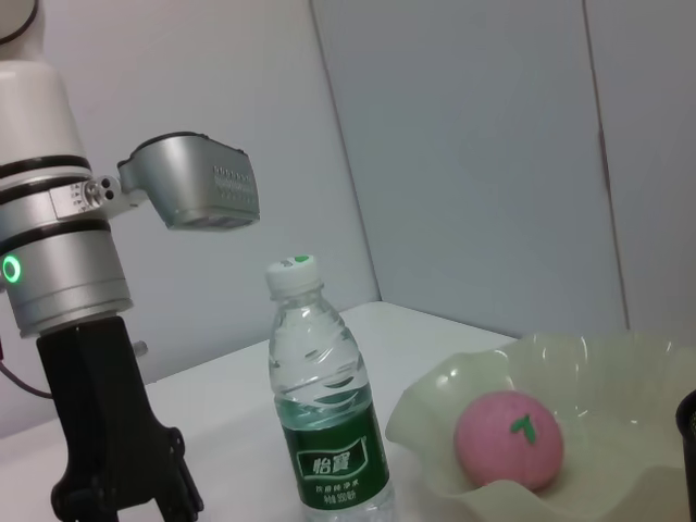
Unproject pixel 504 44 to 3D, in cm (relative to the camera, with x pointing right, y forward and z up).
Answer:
(13.0, 57.9, 19.1)

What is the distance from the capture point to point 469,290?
0.726 meters

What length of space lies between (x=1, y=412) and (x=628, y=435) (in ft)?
2.114

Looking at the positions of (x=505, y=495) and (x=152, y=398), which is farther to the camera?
(x=152, y=398)

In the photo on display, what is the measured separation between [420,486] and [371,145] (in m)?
0.469

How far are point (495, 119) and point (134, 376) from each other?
40.8cm

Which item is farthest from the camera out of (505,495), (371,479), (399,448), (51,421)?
(51,421)

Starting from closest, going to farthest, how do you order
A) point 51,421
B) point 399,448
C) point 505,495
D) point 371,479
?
point 505,495
point 371,479
point 399,448
point 51,421

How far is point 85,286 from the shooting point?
33.9 cm

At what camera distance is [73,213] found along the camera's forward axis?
0.340 metres

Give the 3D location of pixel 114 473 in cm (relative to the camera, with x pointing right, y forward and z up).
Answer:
(-12.2, 33.8, -10.7)

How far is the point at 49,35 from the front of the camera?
0.743m

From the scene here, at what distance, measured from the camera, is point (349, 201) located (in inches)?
35.06

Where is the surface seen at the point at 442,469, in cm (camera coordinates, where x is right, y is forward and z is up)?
(5.4, 41.0, -12.8)

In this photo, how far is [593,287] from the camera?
0.569m

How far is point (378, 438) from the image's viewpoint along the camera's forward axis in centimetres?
41.6

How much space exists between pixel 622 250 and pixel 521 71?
0.175 metres

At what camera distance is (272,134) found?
843 millimetres

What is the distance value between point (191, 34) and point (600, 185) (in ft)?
1.698

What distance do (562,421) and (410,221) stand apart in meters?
0.355

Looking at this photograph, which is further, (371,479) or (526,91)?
(526,91)

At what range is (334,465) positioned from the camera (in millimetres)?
395
